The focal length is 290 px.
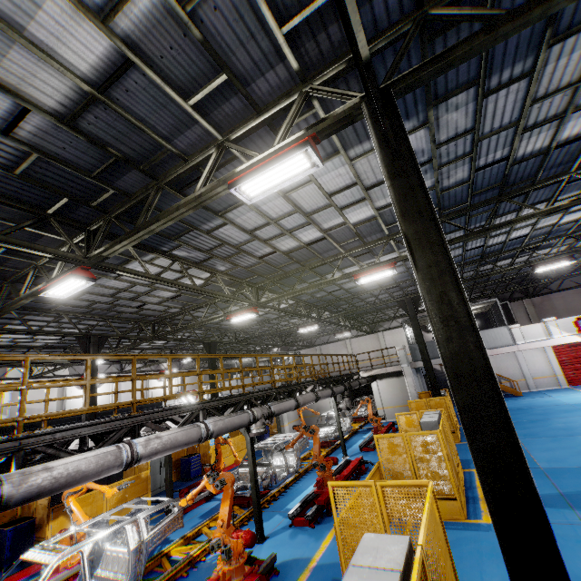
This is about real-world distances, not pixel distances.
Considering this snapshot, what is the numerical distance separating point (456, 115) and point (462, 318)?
550 centimetres

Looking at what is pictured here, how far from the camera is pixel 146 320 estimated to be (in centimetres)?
1720

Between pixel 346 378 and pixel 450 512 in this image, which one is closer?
pixel 450 512

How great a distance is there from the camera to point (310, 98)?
5.38 metres

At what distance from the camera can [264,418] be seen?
31.2ft

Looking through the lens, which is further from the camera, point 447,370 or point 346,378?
point 346,378

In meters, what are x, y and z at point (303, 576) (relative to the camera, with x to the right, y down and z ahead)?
(0.31, 6.65, 6.75)

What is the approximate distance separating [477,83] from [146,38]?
584cm

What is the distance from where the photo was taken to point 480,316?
28844 millimetres

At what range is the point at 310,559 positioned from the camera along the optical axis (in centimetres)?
735

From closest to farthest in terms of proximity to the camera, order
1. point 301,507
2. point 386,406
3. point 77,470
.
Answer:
point 77,470 < point 301,507 < point 386,406

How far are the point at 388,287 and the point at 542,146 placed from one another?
1145cm

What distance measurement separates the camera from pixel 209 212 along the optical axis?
8211 mm

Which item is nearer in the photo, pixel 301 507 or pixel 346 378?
pixel 301 507

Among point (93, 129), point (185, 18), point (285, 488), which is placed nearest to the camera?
point (185, 18)

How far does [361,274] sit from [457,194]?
4.20 meters

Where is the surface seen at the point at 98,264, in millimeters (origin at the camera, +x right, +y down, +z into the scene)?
(-5125, -691, 7754)

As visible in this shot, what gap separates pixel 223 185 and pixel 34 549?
28.5ft

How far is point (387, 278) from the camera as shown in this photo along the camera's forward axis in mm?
17297

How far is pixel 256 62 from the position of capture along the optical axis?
4625 mm

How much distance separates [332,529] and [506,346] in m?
16.9

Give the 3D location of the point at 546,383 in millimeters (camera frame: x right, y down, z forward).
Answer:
(22515, 8198, 25594)

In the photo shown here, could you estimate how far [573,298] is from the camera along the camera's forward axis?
25781 mm
